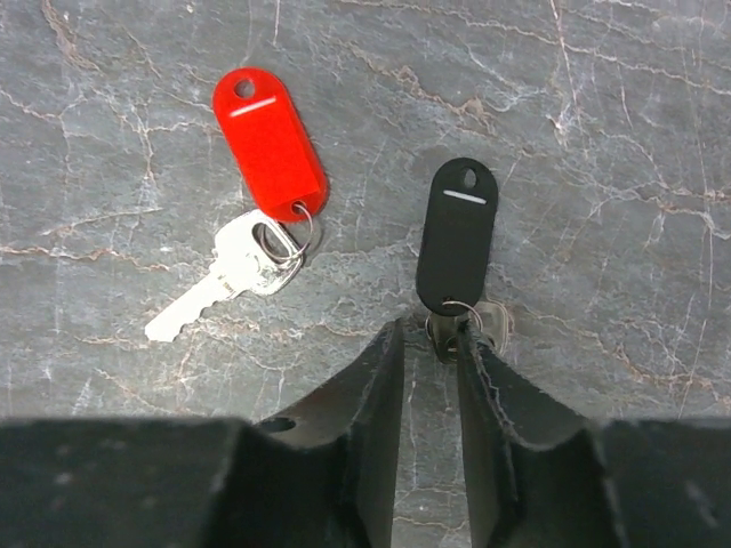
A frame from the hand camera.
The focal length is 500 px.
Along the approach direction, how far is the red-headed key @ x=257, y=117 past the fingertips? [cm]
5 cm
Quick one: is the red-headed key @ x=257, y=117 leftward of the tool tip?
yes
